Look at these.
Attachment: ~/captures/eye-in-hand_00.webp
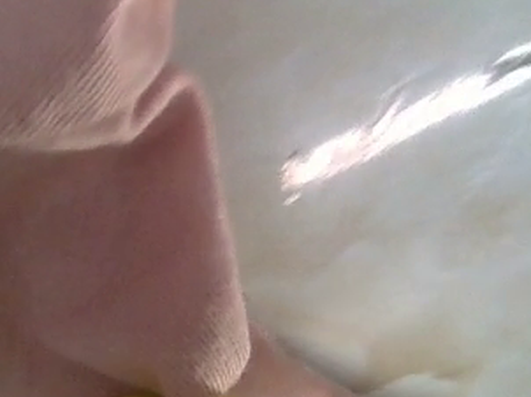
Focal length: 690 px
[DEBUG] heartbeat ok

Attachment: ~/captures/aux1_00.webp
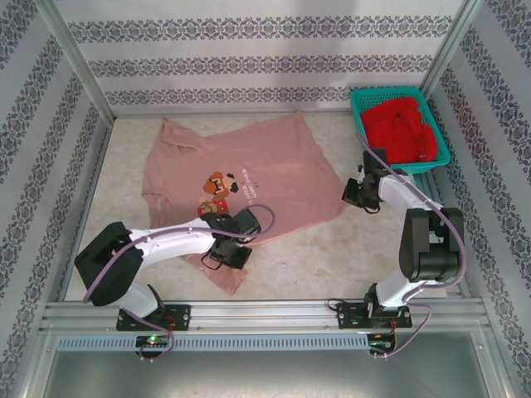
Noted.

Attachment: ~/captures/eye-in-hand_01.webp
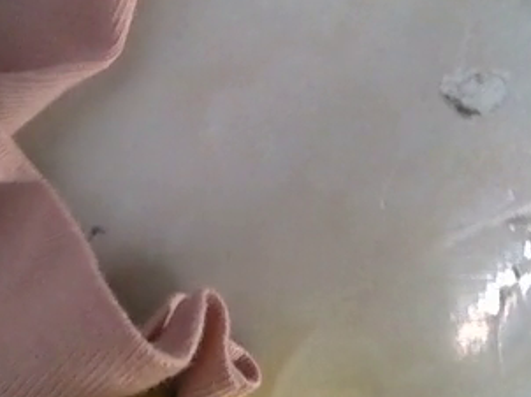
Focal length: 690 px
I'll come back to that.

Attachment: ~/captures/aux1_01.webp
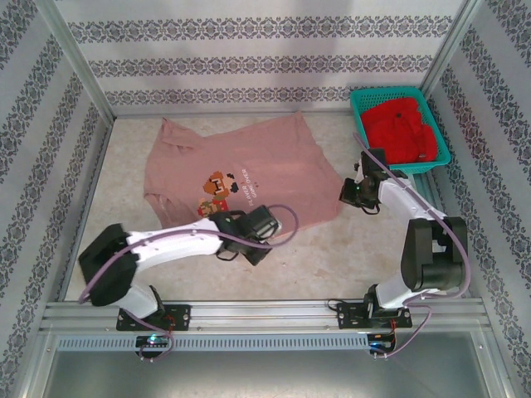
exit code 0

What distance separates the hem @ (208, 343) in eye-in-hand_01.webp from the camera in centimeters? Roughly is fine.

9

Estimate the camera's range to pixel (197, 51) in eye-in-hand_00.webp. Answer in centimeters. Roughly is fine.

9

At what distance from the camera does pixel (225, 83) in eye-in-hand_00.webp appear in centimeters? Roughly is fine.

10

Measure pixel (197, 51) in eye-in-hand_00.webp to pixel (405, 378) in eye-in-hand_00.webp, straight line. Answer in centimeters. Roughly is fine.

7

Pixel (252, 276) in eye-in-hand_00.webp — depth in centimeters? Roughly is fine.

11

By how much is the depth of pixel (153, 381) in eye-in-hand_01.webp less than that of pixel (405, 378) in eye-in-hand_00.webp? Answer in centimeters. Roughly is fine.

4

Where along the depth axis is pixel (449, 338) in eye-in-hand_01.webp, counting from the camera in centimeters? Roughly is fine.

10

